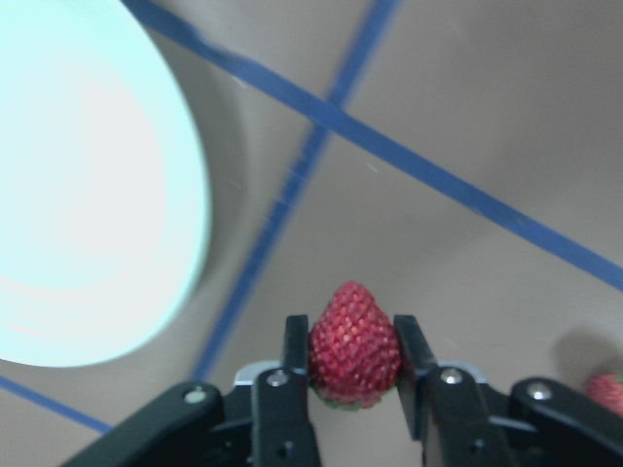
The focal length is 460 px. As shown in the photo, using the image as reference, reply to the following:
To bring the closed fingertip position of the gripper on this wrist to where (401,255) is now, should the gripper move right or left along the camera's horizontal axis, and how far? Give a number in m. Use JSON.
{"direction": "right", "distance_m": 0.028}

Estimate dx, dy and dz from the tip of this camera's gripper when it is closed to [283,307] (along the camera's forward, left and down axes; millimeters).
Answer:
(78, 30, 1)

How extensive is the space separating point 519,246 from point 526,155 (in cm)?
4.4

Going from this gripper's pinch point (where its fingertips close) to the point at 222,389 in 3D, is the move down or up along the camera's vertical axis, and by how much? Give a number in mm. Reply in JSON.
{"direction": "down", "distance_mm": 52}

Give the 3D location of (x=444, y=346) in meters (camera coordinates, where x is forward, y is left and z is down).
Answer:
(0.239, -0.066, 0.060)

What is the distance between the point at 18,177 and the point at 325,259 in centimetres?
15.0

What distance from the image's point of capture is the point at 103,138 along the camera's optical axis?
0.203 metres

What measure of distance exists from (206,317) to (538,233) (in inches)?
6.73

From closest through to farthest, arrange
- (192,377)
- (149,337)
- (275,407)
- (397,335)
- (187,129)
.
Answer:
(275,407)
(397,335)
(187,129)
(149,337)
(192,377)

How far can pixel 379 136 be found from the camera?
199 mm

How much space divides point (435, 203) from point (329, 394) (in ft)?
0.359

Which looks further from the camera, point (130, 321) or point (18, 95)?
point (130, 321)

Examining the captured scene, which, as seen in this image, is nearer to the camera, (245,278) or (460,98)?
(460,98)

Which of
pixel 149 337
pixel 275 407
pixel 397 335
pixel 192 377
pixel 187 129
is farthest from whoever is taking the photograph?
pixel 192 377

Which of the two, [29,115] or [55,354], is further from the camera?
[55,354]

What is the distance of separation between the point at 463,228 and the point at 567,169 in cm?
5.0

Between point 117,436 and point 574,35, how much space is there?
0.204 meters

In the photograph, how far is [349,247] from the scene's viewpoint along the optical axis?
0.726 ft

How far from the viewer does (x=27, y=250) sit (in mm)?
227

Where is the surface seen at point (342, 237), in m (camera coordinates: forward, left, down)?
(0.220, -0.011, 0.003)

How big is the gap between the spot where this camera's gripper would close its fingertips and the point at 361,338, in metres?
0.028

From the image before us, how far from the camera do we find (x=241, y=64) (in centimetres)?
19.2

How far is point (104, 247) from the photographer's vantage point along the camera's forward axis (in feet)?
0.731

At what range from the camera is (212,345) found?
0.251m

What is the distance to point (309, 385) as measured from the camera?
138 millimetres

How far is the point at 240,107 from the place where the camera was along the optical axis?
0.199 metres

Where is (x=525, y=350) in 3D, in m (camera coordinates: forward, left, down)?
(0.235, -0.107, 0.061)
